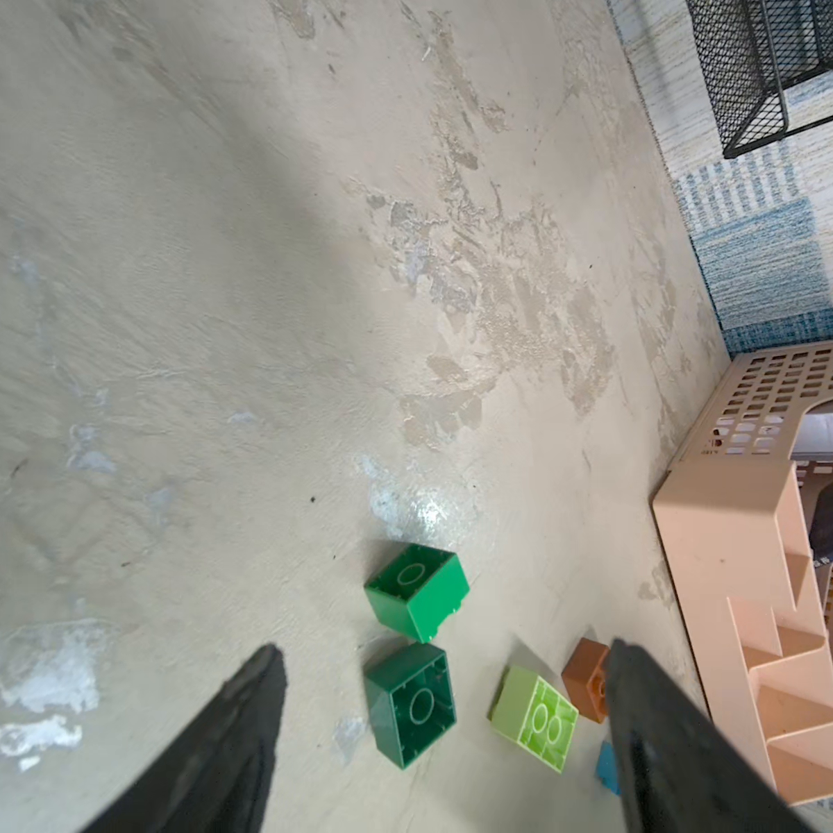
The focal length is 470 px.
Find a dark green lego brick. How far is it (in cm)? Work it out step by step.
Position in the image: (410, 698)
Opposite edges: (368, 712), (453, 698)
Apparent size = √((453 − 368)² + (712 − 698)²) = 86 px
Physical size ≈ 3.7 cm
Distance = focal length × physical size / apparent size = 470 × 3.7 / 86 = 20.2 cm
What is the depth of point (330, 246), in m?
0.202
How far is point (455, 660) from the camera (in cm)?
23.4
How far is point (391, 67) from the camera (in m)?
0.232
